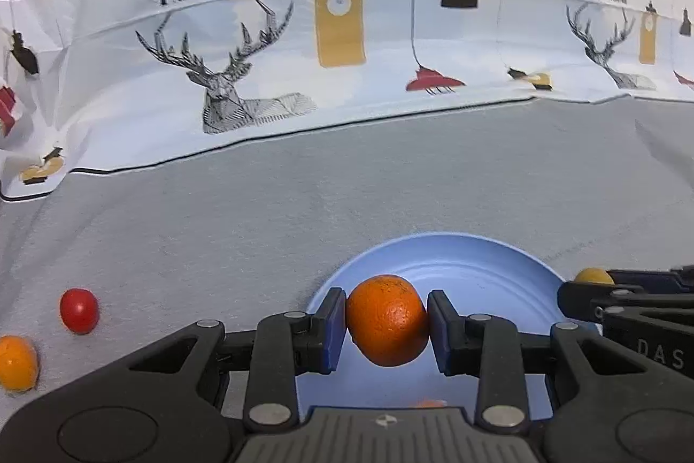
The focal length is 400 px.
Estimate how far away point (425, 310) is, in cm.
14.4
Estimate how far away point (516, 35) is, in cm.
55.3
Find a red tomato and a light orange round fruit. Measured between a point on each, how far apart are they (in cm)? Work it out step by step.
Red tomato: at (77, 306), depth ≈ 20.4 cm
Light orange round fruit: at (386, 316), depth ≈ 13.8 cm
Offset across the image ≈ 21.5 cm
Depth offset = 20.4 − 13.8 = 6.6 cm
Straight-line distance = √(offset across the image² + depth offset²) = √(21.5² + 6.6²) = 22.5 cm
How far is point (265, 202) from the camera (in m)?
0.323
